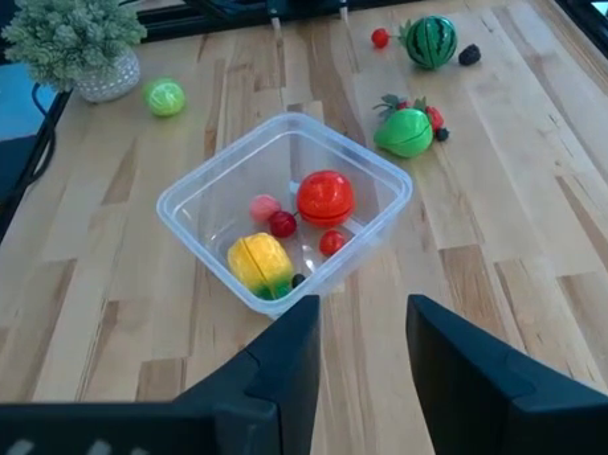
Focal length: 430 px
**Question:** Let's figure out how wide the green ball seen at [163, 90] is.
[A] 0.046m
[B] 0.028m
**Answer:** A

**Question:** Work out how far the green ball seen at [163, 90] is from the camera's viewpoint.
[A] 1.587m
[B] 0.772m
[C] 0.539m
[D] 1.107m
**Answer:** C

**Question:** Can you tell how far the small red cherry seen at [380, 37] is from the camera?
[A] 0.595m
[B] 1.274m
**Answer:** A

